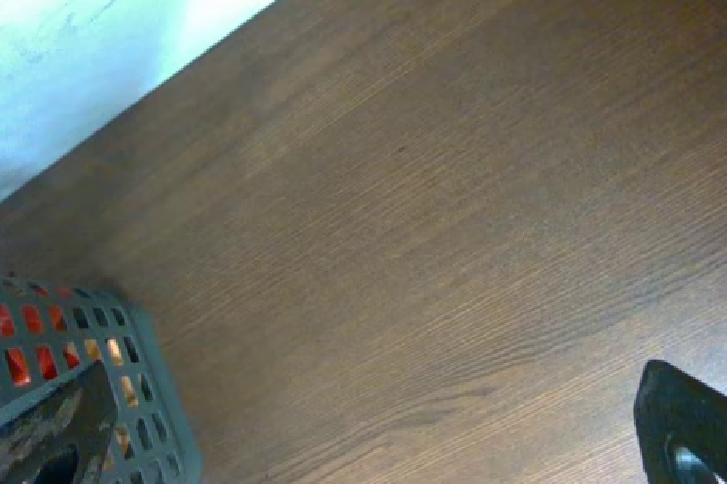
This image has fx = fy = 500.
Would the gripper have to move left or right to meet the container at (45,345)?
Left
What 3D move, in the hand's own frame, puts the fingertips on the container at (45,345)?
Left by 9.6in, then down by 6.8in, then forward by 8.4in
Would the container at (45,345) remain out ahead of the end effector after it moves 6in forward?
Yes
